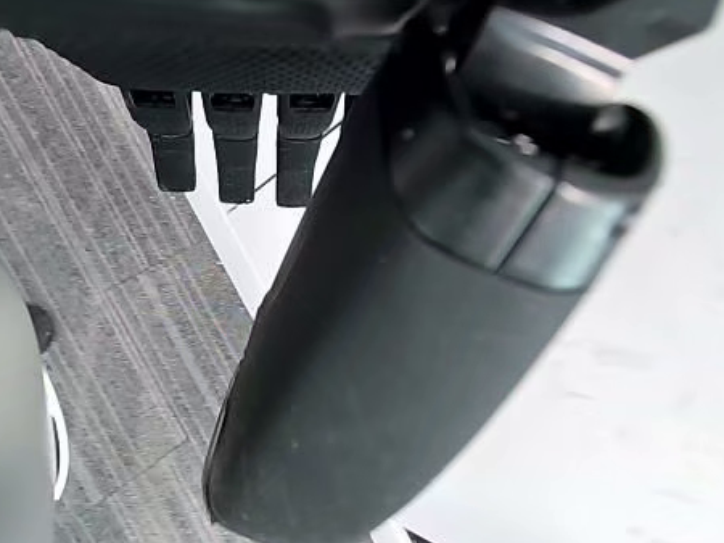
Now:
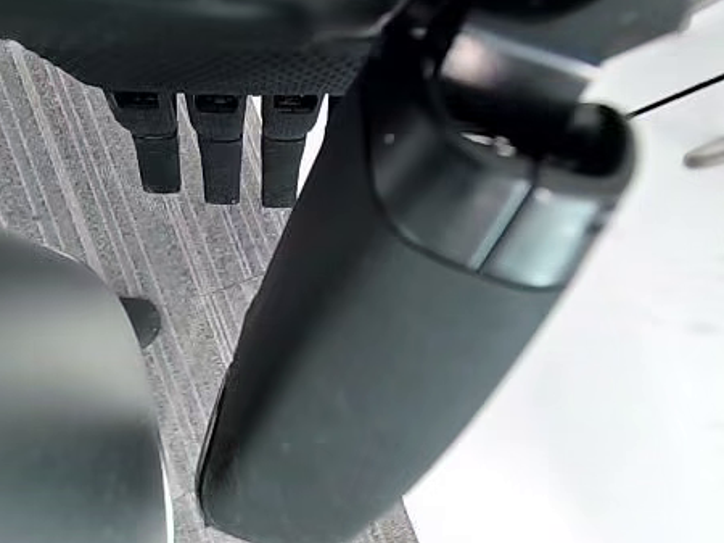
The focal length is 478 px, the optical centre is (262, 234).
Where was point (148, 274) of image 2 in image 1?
[28, 280]
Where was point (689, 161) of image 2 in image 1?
hidden
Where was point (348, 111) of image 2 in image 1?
on the gripper
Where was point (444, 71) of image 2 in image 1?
moved
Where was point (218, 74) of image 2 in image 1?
on the gripper
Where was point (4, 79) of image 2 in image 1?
out of view
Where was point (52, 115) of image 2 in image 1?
out of view
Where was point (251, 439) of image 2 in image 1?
on the gripper
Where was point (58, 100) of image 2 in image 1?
out of view
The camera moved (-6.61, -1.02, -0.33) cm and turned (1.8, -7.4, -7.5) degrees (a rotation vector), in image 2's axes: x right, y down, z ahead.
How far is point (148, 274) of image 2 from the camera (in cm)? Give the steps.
In image 1: (28, 280)
Lens distortion: small
Corrected for the turn = (28, 280) rotated by (-1.8, 7.4, 7.5) degrees = (95, 267)
Parallax in x = 95 - 148 = -53 px
Pixels from centre = 95 - 262 = -167 px
Depth = (focal length × move right - pixels from centre × move ahead) / parallax = (478 × (-6.61) - (-167) × (-0.33)) / (-53) = (-3159.58 - 55.11) / (-53) = -3214.69 / (-53) = 60.7 cm
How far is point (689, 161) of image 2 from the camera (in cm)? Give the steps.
In image 1: hidden, so can't triangulate
Depth ≈ 22.8 cm
